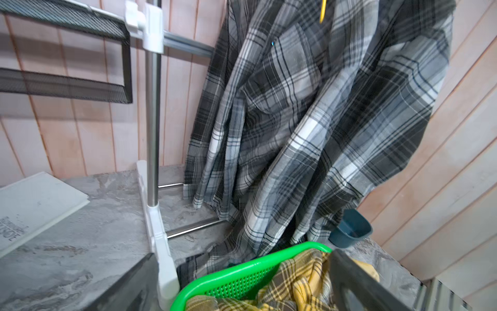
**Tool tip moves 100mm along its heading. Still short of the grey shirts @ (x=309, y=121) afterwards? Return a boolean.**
true

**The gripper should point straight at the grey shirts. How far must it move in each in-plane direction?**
right: 97mm, then up: 19mm

